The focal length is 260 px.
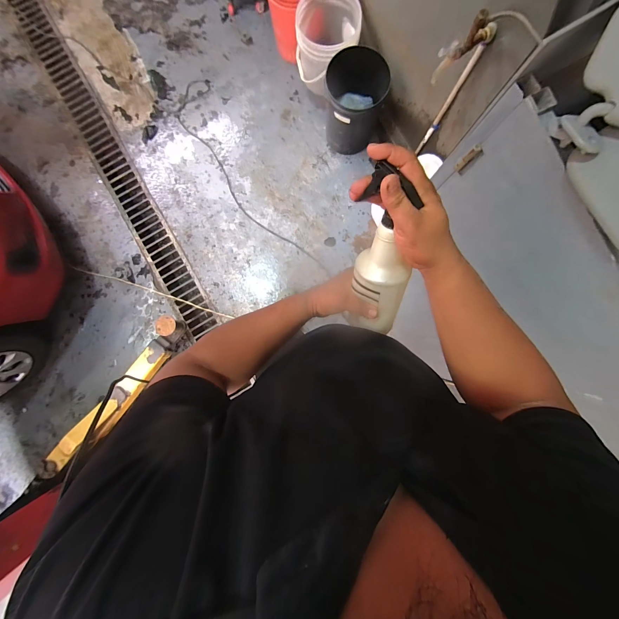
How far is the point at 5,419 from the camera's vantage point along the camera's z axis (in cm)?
144.0

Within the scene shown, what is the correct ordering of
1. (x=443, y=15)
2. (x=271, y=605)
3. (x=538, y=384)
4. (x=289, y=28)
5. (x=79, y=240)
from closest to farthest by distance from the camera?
(x=271, y=605)
(x=538, y=384)
(x=443, y=15)
(x=289, y=28)
(x=79, y=240)

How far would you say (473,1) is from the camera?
89.4 cm

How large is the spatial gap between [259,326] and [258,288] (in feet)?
3.802

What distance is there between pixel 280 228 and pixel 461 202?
3.846 feet

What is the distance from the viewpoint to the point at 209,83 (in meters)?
1.587

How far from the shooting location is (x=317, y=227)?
1543 mm

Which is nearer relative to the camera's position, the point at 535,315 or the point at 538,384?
the point at 538,384

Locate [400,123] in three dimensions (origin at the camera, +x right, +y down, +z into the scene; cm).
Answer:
(50.7, -103.8, 147.2)

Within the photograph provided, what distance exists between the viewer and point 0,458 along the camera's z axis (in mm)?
1484

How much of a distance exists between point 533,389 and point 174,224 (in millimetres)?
1751

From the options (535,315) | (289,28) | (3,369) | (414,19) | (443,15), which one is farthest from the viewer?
(289,28)

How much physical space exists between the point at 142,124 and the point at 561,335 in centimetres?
217.7

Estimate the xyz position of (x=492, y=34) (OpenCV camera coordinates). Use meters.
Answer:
(0.578, -0.866, 0.833)

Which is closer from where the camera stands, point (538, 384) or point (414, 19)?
point (538, 384)

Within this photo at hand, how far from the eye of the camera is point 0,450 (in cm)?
147.9

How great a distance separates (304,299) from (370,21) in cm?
167.1

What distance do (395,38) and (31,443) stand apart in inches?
114.75

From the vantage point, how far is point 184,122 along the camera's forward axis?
159.5 cm

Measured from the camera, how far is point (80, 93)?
158.7cm

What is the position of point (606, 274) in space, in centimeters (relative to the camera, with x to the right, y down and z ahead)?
(38.7, -4.6, 34.4)

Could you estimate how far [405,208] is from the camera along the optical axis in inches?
11.66
